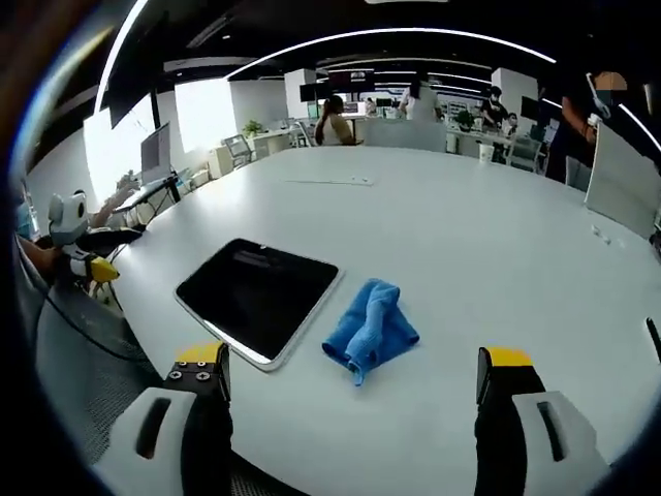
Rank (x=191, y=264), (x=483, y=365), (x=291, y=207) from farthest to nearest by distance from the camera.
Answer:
(x=291, y=207), (x=191, y=264), (x=483, y=365)

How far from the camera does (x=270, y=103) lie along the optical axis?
14.672 ft

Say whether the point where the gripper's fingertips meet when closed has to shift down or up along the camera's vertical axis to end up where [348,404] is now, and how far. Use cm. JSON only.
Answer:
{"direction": "down", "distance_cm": 7.5}

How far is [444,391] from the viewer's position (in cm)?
14.9

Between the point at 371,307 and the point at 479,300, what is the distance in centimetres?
14.5

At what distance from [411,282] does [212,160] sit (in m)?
4.896

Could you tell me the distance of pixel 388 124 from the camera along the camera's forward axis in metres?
1.011

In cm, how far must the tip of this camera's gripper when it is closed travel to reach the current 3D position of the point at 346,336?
6.8

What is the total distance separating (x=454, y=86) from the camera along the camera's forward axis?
348.6cm

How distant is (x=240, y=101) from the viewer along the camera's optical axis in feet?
12.559

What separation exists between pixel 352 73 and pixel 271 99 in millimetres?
3314

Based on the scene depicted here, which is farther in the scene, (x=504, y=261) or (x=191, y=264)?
(x=191, y=264)

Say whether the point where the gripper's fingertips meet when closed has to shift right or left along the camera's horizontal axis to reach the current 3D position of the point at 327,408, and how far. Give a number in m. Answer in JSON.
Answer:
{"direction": "left", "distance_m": 0.023}

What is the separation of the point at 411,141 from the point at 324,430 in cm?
120.2

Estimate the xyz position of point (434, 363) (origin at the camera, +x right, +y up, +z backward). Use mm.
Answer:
(88, -106, -174)

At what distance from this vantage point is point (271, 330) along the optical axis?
214mm

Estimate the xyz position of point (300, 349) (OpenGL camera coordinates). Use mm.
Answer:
(-42, -98, -199)

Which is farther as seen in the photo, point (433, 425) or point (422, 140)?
point (422, 140)

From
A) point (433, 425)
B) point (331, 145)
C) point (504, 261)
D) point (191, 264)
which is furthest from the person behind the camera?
point (331, 145)

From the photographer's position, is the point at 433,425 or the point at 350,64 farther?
the point at 350,64

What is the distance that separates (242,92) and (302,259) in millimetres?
5663

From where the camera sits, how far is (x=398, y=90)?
4083 millimetres

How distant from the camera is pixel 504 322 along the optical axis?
192 mm

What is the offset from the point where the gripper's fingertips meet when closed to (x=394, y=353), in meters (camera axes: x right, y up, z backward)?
(0.038, -0.042, -0.059)

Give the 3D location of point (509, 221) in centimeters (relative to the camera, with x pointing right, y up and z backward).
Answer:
(36.6, 6.5, -36.9)

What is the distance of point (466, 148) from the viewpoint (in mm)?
2289

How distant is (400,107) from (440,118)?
50.1 centimetres
